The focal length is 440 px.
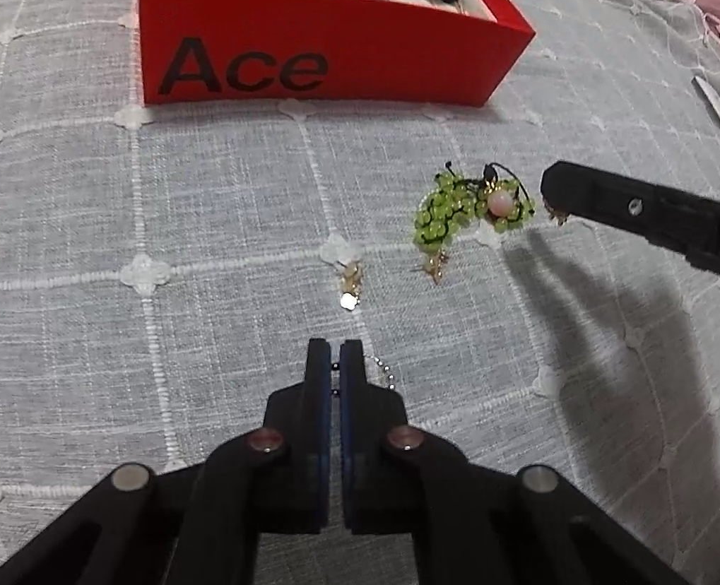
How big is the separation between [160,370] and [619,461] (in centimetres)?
19.6

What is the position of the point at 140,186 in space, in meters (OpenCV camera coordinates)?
(-0.082, -0.038, 0.145)

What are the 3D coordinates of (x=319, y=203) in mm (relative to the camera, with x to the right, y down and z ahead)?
(-16, -34, 166)

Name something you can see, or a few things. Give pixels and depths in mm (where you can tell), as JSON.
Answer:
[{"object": "gold earring", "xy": [351, 286], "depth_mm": 159}, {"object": "small white tag", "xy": [715, 104]}, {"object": "thin silver bead chain", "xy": [384, 373]}]

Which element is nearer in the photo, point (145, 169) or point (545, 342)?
point (145, 169)

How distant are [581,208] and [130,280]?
0.16m

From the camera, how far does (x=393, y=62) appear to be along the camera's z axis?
17.3 centimetres

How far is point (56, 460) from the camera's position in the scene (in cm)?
10.4

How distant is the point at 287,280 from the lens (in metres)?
0.15

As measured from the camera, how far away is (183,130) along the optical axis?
6.20 inches

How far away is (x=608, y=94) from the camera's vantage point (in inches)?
11.27

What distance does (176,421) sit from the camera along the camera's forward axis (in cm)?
12.3

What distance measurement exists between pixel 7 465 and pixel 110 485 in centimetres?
7.8

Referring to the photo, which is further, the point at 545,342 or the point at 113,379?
the point at 545,342

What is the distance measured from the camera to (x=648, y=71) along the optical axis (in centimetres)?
35.4

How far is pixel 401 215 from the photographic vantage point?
0.584ft

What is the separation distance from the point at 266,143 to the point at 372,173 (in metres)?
0.05
